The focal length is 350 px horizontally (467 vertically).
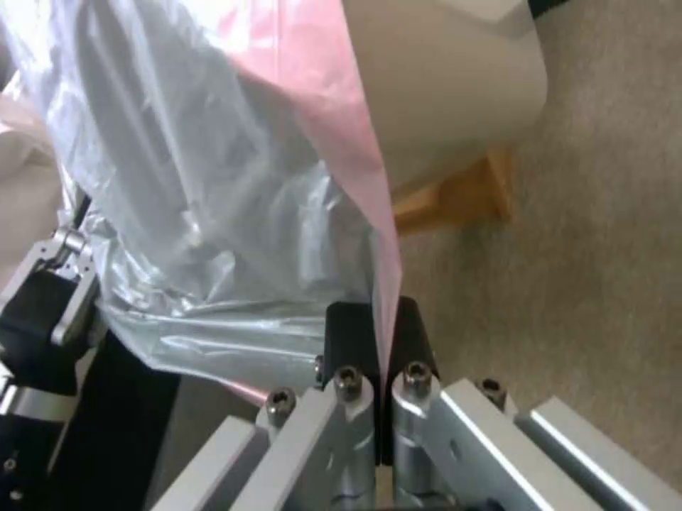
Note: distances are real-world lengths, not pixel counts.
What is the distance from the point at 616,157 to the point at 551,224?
0.11 meters

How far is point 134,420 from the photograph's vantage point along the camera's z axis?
49.0 centimetres

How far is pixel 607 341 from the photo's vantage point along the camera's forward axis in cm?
40.8

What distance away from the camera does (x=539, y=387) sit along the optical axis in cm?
43.6

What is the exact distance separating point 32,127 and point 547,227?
2.146 ft

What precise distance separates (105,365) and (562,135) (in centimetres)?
71.2

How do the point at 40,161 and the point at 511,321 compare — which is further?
the point at 511,321

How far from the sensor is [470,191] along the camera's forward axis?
0.51m

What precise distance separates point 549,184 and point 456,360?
0.803 feet

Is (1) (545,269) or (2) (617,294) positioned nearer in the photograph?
(2) (617,294)

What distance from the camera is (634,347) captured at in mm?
391

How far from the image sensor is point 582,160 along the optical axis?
502 millimetres

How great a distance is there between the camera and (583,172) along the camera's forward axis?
0.49 meters

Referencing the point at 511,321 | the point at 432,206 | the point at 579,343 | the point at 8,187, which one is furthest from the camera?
the point at 432,206

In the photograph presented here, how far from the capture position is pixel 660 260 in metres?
0.40

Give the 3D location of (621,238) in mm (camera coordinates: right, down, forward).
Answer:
(356, -17, 436)

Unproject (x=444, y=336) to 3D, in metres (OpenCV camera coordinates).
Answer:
(0.160, 0.094, 0.538)
